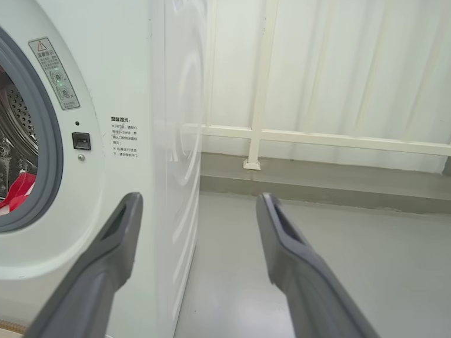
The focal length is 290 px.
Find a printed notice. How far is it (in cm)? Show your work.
Position in the image: (123, 129)
Opposite edges: (124, 117), (124, 157)
Apparent size = 157 − 117 = 40 px
Physical size ≈ 4.7 cm
Depth = focal length × physical size ÷ apparent size = 290 × 4.7 ÷ 40 = 34.1 cm
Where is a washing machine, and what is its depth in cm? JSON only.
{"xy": [9, 59], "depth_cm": 33.5}
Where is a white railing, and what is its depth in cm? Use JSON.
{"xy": [335, 140], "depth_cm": 123.5}
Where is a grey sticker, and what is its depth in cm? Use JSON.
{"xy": [40, 44], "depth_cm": 32.4}
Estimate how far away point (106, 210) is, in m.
0.374
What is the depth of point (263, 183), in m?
1.220
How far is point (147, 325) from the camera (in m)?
0.465
